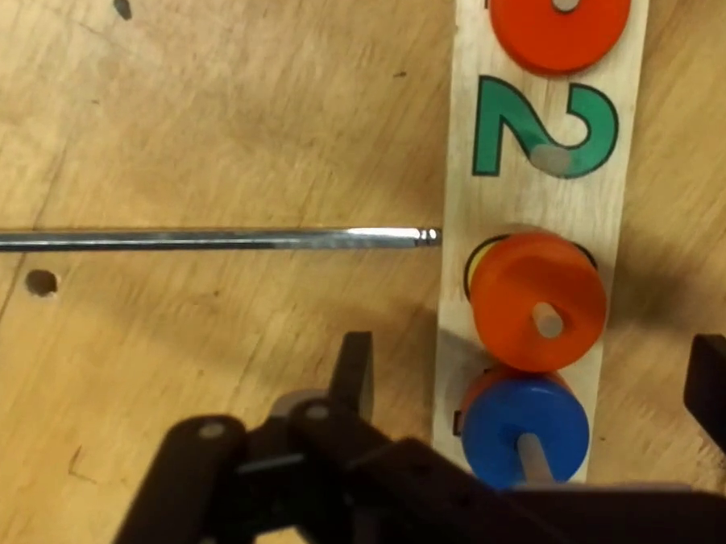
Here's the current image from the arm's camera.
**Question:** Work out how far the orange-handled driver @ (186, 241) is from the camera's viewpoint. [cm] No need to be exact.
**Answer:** 19

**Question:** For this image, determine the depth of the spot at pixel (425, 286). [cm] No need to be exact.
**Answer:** 19

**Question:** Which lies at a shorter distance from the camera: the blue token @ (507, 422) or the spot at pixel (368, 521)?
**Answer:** spot at pixel (368, 521)

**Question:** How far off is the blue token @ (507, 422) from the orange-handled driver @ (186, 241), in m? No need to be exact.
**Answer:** 0.11

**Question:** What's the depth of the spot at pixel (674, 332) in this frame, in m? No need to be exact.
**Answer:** 0.19

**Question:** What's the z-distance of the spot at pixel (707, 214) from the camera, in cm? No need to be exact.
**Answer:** 18

